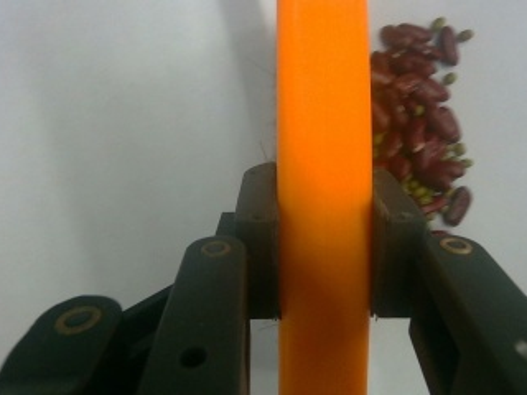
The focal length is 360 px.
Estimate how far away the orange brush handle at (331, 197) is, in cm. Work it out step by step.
Physical size ≈ 2.1 cm
Edge pixels: (279, 197), (371, 197)
Size in pixels = 371 - 279 = 92 px
Depth = focal length · physical size / size in pixels = 360 · 2.1 / 92 = 8.2 cm
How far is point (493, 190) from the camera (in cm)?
15.6
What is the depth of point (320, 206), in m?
0.078
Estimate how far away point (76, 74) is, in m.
0.147
